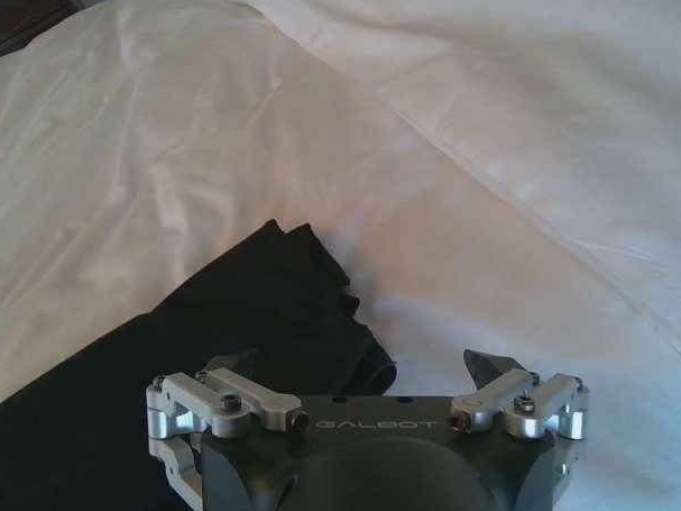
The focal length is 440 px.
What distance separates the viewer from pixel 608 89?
243 millimetres

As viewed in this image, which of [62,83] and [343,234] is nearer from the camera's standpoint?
[343,234]

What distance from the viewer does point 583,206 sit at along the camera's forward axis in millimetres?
227

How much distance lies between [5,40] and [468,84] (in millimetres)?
3059

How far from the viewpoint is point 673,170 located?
20.8 cm

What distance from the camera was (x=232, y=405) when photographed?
11.8cm

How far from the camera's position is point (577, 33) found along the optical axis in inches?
10.63

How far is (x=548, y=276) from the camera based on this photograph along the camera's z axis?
238mm

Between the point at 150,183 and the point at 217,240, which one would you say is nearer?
the point at 217,240

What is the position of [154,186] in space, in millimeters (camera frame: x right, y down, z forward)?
(-204, -75, 480)

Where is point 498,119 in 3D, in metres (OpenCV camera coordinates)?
(0.098, -0.084, 0.273)

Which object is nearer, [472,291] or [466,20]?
[472,291]

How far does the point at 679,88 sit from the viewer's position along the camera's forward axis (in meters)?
0.223

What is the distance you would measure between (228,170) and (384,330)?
24.6 cm

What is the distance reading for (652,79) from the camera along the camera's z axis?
23.2 cm

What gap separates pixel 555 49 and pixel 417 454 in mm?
274

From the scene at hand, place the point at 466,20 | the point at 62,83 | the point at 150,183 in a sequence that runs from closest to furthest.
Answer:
the point at 466,20 → the point at 150,183 → the point at 62,83

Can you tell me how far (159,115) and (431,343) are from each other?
49.5 cm

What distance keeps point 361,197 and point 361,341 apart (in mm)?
127

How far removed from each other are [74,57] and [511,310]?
105.4cm

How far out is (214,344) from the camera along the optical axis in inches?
11.86

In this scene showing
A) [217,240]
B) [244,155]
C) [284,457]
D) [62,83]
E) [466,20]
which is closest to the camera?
[284,457]

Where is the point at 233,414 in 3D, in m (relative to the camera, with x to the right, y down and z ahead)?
(-0.028, 0.042, 0.114)
